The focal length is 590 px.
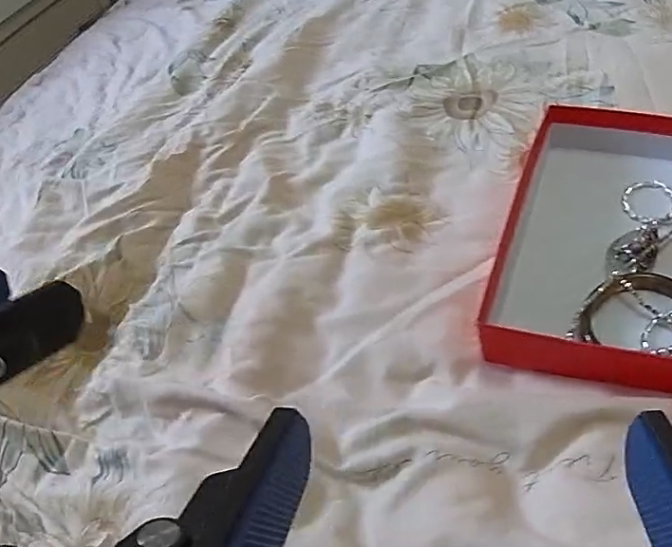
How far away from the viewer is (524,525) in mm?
242

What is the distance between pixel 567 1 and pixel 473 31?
0.451ft

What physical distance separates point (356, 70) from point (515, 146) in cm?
25.3

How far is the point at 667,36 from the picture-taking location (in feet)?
1.644

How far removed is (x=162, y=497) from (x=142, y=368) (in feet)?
0.393

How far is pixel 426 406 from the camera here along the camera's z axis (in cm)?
31.2

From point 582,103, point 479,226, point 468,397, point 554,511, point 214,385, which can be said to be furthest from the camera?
point 582,103

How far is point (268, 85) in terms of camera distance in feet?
2.035

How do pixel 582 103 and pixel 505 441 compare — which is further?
pixel 582 103

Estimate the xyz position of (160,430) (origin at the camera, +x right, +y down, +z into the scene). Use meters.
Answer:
(-0.114, 0.097, 0.353)

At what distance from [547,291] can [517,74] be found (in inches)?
10.56

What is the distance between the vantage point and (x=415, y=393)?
324 mm

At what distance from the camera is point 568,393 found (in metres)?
0.287

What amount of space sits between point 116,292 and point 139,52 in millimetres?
662

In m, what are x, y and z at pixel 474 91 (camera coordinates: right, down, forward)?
(0.123, -0.168, 0.511)

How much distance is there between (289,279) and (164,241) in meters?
0.154

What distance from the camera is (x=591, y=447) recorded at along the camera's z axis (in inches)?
10.20

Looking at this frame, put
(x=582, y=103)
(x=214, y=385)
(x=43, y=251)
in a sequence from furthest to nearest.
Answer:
(x=43, y=251), (x=582, y=103), (x=214, y=385)

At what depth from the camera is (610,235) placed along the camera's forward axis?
1.153ft

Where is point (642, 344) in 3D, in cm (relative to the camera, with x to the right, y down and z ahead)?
(16.9, 4.1, 29.3)

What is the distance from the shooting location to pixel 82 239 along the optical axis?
0.510 m

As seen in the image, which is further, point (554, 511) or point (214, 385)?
point (214, 385)

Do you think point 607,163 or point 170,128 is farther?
point 170,128
